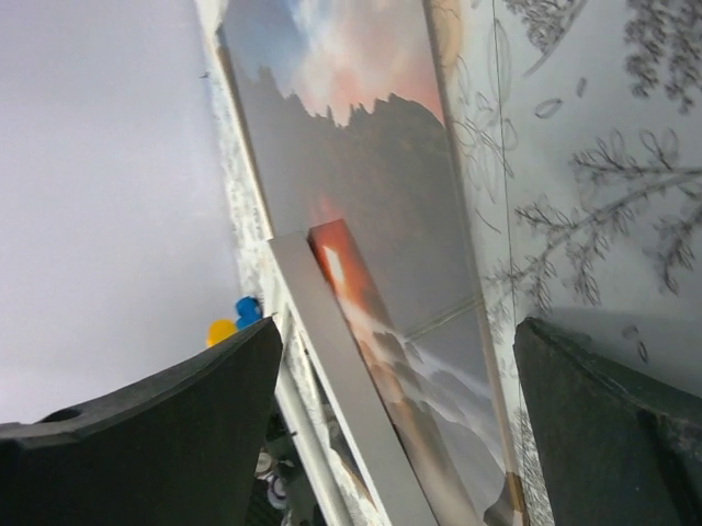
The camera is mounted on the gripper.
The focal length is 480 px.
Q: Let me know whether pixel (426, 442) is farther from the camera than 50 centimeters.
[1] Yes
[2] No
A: [2]
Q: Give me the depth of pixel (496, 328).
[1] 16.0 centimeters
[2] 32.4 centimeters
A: [1]
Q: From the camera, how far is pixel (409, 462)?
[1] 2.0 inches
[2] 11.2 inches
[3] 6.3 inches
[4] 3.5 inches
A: [2]
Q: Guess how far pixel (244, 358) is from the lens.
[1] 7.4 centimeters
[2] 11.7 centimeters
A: [2]
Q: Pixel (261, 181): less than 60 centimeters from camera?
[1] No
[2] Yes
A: [2]
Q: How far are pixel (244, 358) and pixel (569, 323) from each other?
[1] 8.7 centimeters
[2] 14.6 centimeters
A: [1]
